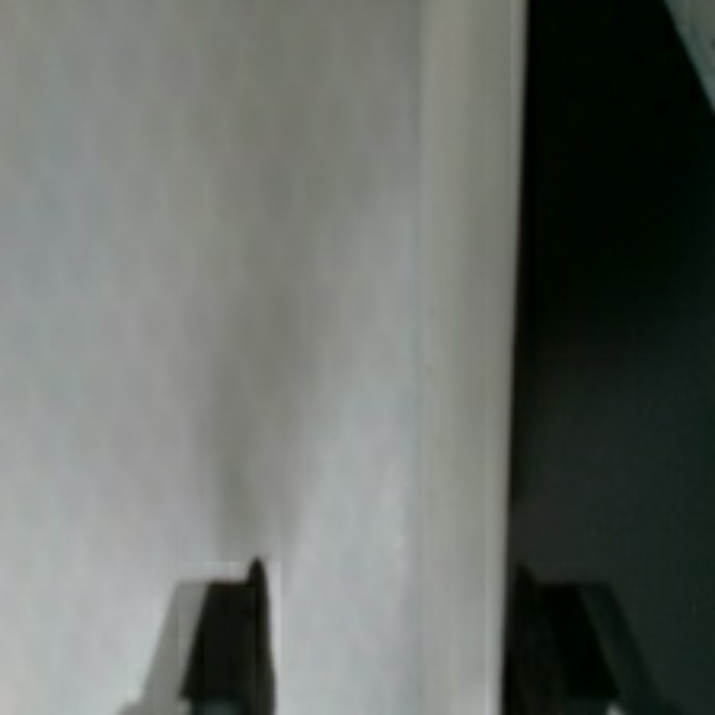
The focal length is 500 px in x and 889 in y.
Range to the spot at (4, 611), in cm?
Answer:
Approx. 10.8 centimeters
How much distance separates the camera from the spot at (662, 355), in cm?
Answer:
Approx. 10.2 centimeters
Camera-to-spot at (601, 378) range, in cm?
Answer:
Approx. 10.2 centimeters
Distance of the spot at (662, 588) from the lens, in cm?
Answer:
Approx. 11.2 centimeters
